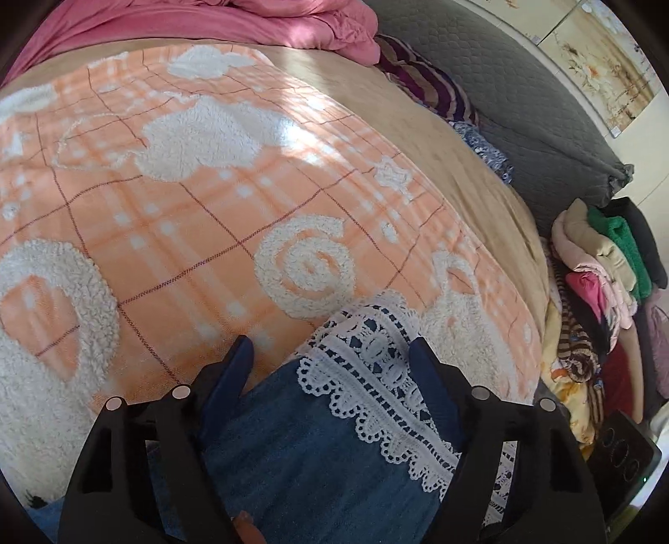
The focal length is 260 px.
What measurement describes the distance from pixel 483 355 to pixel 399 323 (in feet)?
0.391

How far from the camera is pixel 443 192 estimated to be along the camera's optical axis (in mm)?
300

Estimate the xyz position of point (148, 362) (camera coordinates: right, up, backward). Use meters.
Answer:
(-0.075, -0.035, -0.081)

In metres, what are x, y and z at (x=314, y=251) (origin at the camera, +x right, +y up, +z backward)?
(-0.010, 0.014, -0.149)

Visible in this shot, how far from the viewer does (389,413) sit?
99 millimetres

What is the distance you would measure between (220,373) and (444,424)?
77mm

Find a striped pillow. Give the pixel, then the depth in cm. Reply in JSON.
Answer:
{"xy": [426, 84], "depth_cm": 65.8}

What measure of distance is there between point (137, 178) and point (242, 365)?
12.5cm

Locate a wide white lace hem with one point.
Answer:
[376, 376]

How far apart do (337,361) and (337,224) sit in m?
0.096

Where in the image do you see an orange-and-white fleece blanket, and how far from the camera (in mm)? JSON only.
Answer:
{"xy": [188, 201], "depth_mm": 125}

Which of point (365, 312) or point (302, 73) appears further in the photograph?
point (302, 73)

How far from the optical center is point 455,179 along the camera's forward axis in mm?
369

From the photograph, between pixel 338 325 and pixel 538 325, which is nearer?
pixel 338 325

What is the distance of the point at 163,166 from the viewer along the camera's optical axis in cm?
12.4

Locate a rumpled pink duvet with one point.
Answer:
(208,25)

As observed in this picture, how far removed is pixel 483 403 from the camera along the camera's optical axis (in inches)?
2.47

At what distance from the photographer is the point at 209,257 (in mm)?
118

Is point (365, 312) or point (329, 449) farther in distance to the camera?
point (365, 312)

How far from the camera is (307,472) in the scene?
7.9 cm

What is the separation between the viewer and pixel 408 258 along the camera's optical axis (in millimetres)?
188
